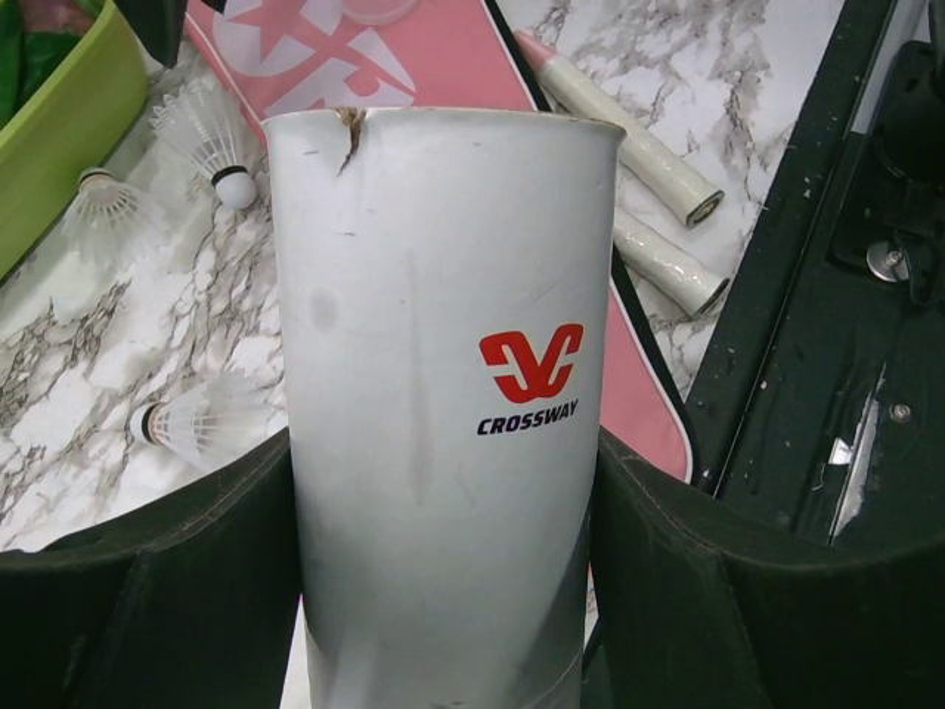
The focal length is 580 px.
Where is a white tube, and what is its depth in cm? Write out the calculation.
Pixel: (651, 254)
Endpoints: (650, 280), (674, 244)
Size in pixels = √((674 − 650)² + (280 − 244)²) = 43 px
Actual size ≈ 2.6 cm
Depth = focal length × actual size / size in pixels = 580 × 2.6 / 43 = 35.1 cm
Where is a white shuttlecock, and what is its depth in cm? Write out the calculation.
Pixel: (198, 121)
Endpoints: (193, 164), (241, 116)
Size in pixels = √((241 − 193)² + (164 − 116)²) = 68 px
Actual size ≈ 5.4 cm
Depth = focal length × actual size / size in pixels = 580 × 5.4 / 68 = 46.1 cm
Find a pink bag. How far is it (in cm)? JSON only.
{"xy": [290, 55], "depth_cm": 42.9}
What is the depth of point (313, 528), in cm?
10.5
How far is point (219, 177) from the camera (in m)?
0.40
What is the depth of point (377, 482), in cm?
9.3
